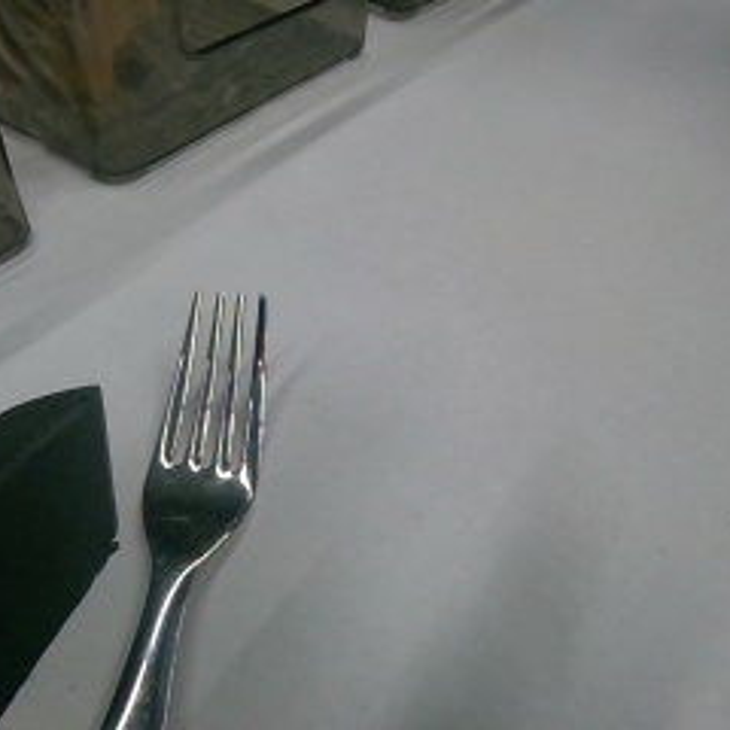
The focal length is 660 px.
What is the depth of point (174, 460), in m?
0.152
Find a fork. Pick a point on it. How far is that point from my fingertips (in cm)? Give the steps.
Where the fingertips would meet: at (424, 409), depth ≈ 11.4 cm
Fork: at (199, 482), depth ≈ 14.7 cm
Ahead = object depth - fingertip depth = 14.7 - 11.4 = 3.3 cm
Right of the fingertips ≈ -4.7 cm
Down from the fingertips ≈ 1.9 cm
Total distance = √(ahead² + right² + down²) = √(3.3² + (-4.7)² + 1.9²) = 6.0 cm
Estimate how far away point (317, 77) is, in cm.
28.2
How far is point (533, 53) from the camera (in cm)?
32.2
